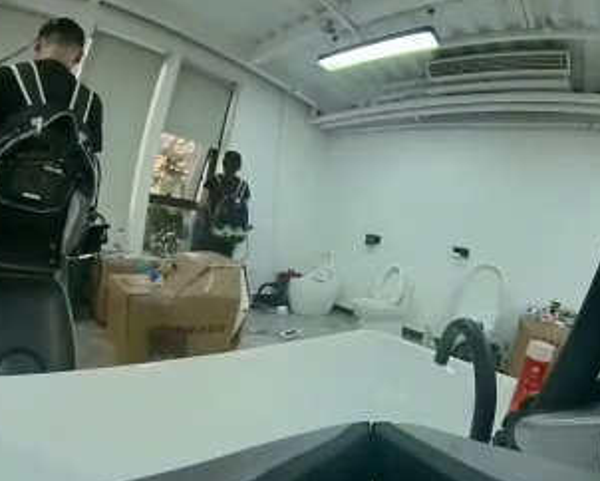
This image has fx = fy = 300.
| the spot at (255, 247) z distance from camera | 16.8 feet |
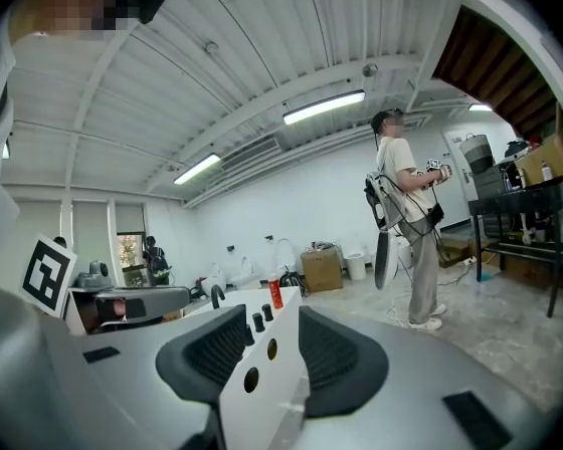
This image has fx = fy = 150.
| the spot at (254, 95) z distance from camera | 7.5 feet |
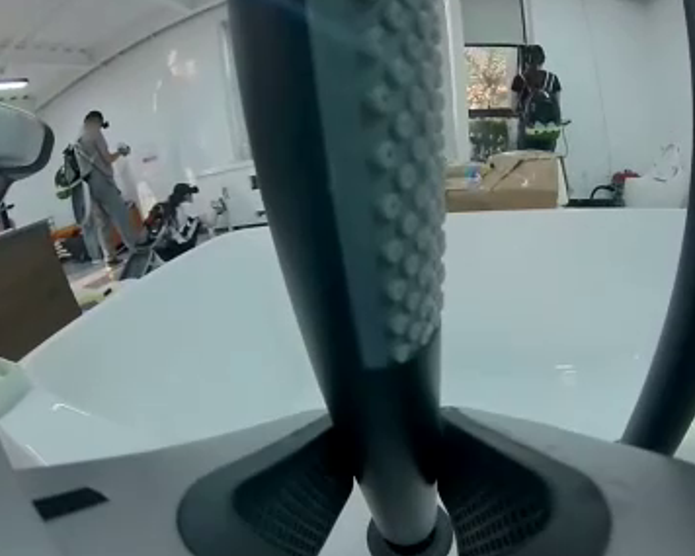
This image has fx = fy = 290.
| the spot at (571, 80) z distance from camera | 9.6 feet |
